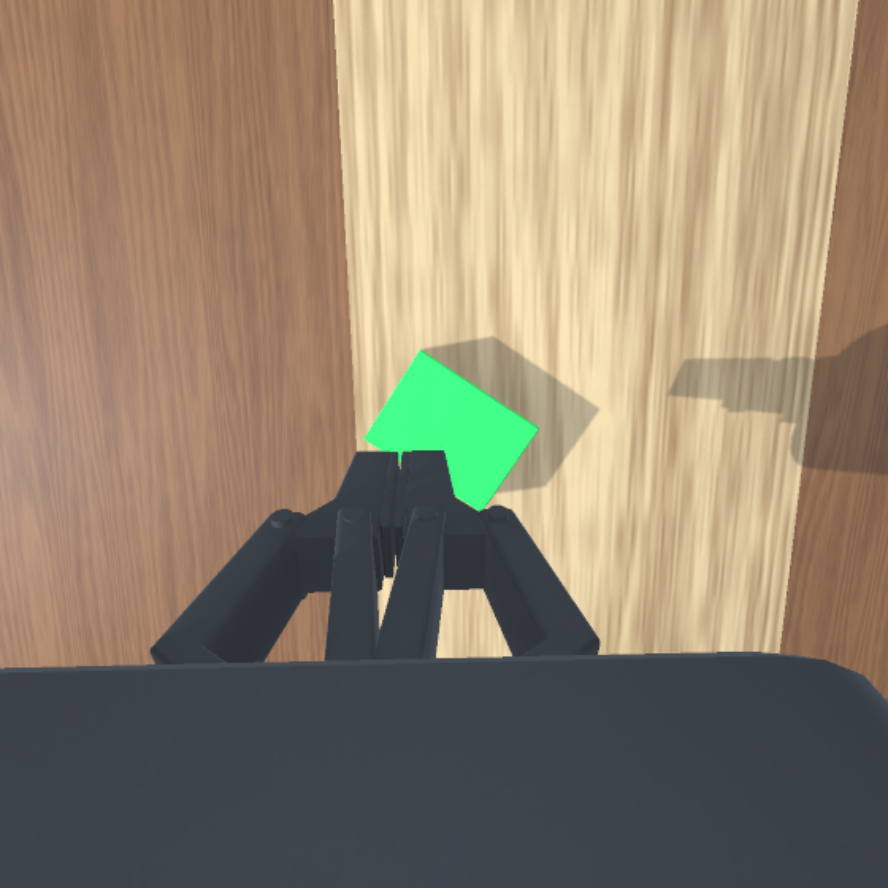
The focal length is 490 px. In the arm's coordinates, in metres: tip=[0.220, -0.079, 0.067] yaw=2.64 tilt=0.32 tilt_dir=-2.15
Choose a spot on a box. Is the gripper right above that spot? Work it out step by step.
Box: at (454, 428)
Spot straight below the gripper: (408, 432)
Gap right in the picture ≈ 0.019 m
Gap up in the picture ≈ 0.001 m
Picture right, in the arm's axes = (cos(yaw), sin(yaw)) = (cos(2.64), sin(2.64)) = (-0.877, 0.481)
Picture up, in the arm's axes = (-sin(yaw), cos(yaw)) = (-0.481, -0.877)
Move = gap right · picture right + gap up · picture up = 0.019 · (-0.877, 0.481) + 0.001 · (-0.481, -0.877) = (-0.017, 0.008) m
New position = tip + move = (0.220, -0.079) + (-0.017, 0.008) = (0.203, -0.071) m
Length of the move = √((-0.017)² + 0.008²) = 0.019 m
Lined up (within 0.02 m)? 0.019 < 0.02, so yes
